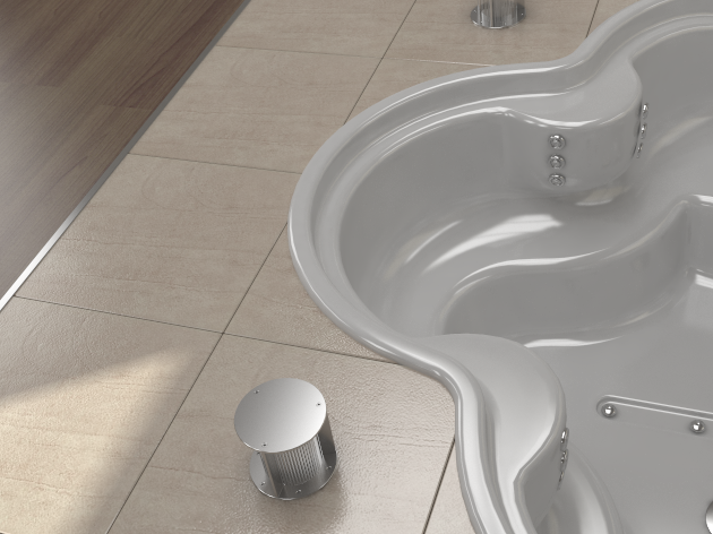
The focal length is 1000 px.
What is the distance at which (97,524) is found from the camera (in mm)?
1661

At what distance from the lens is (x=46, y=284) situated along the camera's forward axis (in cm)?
212

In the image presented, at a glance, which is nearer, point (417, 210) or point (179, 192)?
point (179, 192)

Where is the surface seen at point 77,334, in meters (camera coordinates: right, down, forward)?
(-0.55, 0.13, 1.99)

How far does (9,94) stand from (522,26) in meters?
1.39

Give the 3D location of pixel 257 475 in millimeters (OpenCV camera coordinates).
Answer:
(-165, 348, 1685)

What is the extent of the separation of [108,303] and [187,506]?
550 millimetres

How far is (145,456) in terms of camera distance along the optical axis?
1750 mm

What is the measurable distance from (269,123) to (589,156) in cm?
78

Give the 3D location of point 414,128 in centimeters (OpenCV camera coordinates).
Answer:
(14, -34, 244)

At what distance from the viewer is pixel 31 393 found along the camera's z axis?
1896mm

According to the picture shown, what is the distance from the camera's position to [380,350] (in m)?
1.85

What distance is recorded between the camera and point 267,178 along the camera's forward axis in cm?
229

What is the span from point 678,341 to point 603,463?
443 millimetres

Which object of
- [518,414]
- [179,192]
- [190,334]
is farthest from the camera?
[179,192]

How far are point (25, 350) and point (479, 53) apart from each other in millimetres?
1335

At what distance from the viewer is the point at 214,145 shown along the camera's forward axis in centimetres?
241

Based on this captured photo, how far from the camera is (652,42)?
102 inches

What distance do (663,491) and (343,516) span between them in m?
1.00

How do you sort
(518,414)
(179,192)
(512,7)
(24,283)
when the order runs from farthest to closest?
(512,7)
(179,192)
(24,283)
(518,414)

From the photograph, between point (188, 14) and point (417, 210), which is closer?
point (417, 210)

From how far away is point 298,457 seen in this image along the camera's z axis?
1617 millimetres

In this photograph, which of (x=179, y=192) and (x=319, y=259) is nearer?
(x=319, y=259)
